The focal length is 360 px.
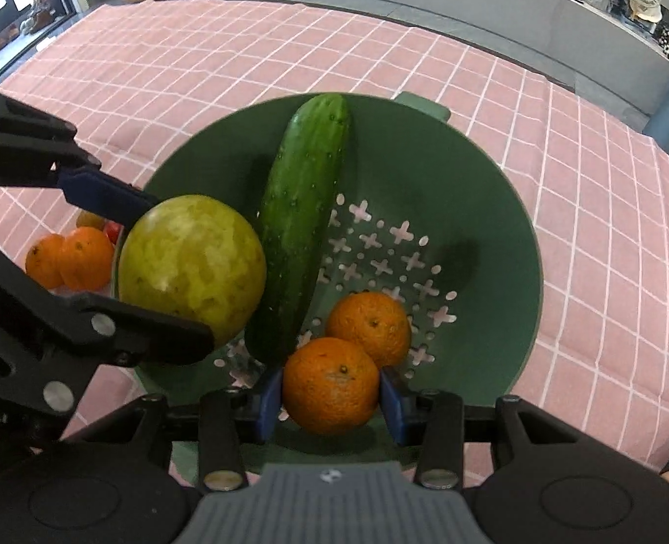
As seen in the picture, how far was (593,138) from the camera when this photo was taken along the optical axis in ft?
0.99

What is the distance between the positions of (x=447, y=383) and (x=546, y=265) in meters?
0.13

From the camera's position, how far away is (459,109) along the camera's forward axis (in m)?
0.31

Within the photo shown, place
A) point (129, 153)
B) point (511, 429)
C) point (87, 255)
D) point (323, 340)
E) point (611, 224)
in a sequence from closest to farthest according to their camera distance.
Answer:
1. point (511, 429)
2. point (323, 340)
3. point (87, 255)
4. point (611, 224)
5. point (129, 153)

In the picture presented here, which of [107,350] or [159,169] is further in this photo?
[159,169]

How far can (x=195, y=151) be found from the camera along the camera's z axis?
0.18m

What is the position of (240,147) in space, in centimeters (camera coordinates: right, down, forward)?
(-5.5, -7.3, 20.0)

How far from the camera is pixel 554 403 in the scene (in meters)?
0.19

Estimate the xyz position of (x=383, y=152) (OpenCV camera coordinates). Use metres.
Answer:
(0.030, -0.073, 0.211)

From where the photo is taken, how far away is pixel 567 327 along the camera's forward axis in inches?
8.31

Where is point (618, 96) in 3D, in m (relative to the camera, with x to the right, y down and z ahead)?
(1.199, -0.763, 1.061)

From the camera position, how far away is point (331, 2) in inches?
50.83

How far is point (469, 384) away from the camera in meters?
0.15

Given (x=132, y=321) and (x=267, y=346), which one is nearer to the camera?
(x=132, y=321)

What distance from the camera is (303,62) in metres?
0.34

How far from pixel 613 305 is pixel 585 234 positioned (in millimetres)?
63

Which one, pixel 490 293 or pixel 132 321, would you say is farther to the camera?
pixel 490 293

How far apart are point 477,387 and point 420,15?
1608 millimetres

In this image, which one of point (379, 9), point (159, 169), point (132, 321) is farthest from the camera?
point (379, 9)

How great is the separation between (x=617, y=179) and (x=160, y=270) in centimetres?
39.1

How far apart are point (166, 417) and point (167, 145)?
0.903 feet

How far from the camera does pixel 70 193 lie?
11.8 cm

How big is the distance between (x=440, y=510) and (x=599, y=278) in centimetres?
26.5
